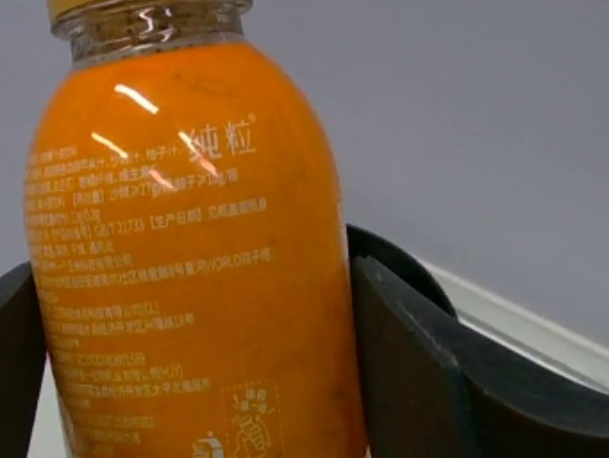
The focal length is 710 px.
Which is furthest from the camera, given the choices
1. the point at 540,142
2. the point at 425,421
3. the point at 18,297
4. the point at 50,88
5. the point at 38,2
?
the point at 50,88

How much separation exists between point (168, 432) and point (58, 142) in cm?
5.1

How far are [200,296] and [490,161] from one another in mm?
489

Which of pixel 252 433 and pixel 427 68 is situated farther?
pixel 427 68

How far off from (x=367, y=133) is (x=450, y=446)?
569 millimetres

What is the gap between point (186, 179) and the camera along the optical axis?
0.11 meters

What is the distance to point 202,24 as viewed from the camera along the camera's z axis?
12.0 cm

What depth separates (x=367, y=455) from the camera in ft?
0.43

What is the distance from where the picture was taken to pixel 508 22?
474 millimetres

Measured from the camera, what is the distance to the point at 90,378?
0.12 metres

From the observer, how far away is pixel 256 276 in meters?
0.11

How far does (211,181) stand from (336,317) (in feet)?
0.11

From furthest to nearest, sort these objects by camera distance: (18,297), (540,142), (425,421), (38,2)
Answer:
(38,2)
(540,142)
(18,297)
(425,421)

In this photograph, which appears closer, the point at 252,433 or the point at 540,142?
the point at 252,433

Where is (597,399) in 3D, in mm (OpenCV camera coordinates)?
(32, 19, 83)

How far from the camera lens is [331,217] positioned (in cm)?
12.6

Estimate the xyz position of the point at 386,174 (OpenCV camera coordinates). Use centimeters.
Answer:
(7.4, -5.1, 66.2)

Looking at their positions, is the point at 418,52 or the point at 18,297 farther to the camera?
the point at 418,52

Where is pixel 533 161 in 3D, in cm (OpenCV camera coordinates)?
(16.7, -5.0, 53.8)

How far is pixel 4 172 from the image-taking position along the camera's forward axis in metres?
0.64

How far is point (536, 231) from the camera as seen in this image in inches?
22.89

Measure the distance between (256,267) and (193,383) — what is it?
0.02m

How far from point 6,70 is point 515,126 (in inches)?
16.78
